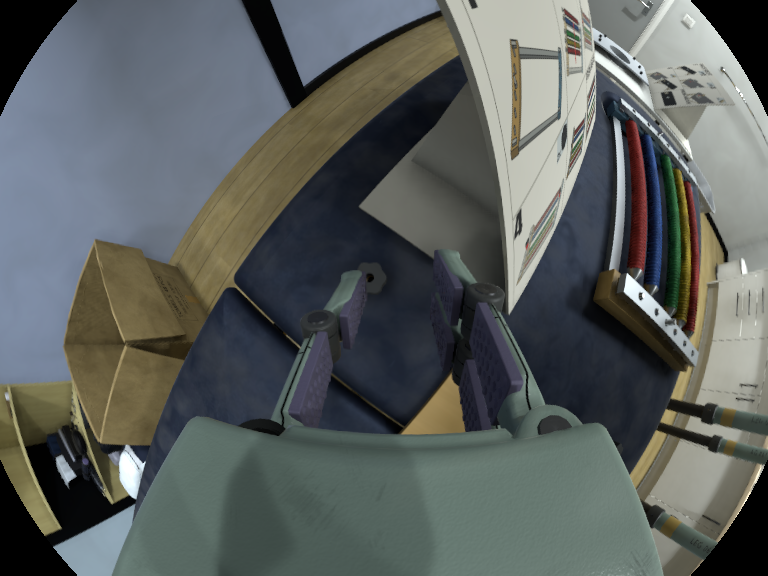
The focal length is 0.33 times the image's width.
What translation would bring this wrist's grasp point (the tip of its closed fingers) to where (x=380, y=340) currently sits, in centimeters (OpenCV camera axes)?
(-1.1, 4.4, 11.2)

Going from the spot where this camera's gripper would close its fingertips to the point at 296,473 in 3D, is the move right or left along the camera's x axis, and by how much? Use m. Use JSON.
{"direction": "left", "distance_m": 0.021}

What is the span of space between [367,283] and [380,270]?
0.017m

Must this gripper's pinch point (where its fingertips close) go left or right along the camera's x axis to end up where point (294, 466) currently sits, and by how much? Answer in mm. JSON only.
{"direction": "left", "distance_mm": 21}

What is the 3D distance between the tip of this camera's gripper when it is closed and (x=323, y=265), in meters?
0.147

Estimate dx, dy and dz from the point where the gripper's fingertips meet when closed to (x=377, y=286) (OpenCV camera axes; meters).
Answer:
(-0.014, -0.008, 0.098)

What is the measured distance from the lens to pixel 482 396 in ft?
0.250

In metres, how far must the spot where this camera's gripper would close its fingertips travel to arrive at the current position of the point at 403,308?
0.117

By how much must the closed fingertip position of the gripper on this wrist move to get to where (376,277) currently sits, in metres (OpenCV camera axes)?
(-0.015, -0.016, 0.100)

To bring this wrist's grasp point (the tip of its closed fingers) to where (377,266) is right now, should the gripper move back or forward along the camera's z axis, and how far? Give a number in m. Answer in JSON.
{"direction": "forward", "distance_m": 0.101}

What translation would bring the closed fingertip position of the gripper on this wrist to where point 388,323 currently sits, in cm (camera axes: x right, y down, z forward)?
(-0.3, 2.8, 11.4)

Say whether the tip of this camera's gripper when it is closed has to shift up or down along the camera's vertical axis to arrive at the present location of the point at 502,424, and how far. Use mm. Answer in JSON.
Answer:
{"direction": "down", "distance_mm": 26}

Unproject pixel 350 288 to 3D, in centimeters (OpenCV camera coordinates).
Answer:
(-1.6, 0.0, 12.1)

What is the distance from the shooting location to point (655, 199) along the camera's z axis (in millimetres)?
207

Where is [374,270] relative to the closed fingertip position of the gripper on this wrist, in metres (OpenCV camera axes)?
(-0.017, -0.022, 0.101)

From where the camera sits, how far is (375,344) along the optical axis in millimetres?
242

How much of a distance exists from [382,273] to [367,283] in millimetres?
16

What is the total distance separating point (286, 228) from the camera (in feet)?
0.867

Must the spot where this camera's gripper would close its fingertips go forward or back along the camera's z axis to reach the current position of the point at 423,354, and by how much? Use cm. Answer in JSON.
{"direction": "forward", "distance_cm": 10.8}

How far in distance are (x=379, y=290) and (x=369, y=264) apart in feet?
0.085
